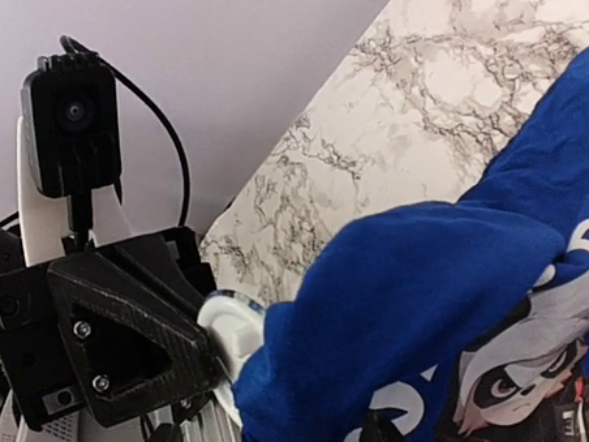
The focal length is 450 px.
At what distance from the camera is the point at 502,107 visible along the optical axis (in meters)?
0.314

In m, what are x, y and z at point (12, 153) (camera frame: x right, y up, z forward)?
(-0.393, 0.095, 0.538)

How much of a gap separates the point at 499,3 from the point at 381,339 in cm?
38.9

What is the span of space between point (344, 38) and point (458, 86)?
0.296 metres

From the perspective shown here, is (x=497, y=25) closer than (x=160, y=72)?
Yes

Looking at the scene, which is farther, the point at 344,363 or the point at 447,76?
the point at 447,76

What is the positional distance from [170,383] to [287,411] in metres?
0.048

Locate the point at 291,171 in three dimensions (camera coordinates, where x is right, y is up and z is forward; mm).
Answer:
(-4, 57, 514)

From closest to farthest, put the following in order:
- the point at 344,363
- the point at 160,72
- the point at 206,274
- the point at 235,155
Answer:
the point at 344,363 < the point at 206,274 < the point at 160,72 < the point at 235,155

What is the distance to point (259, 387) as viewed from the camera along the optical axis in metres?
0.091

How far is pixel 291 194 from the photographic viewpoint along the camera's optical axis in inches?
19.35

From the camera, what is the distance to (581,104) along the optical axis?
24.9 centimetres

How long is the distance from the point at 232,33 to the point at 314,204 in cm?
27.7

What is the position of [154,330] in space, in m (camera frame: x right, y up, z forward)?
(-0.040, -0.031, 0.121)

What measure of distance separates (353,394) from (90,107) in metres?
0.137

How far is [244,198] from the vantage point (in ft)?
1.890

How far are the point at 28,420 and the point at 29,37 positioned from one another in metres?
0.510

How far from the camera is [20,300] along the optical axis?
0.468 ft

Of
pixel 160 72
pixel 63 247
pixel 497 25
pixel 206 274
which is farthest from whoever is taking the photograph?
pixel 160 72

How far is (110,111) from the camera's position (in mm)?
162

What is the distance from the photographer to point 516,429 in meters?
0.188

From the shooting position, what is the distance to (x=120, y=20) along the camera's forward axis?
0.505 meters
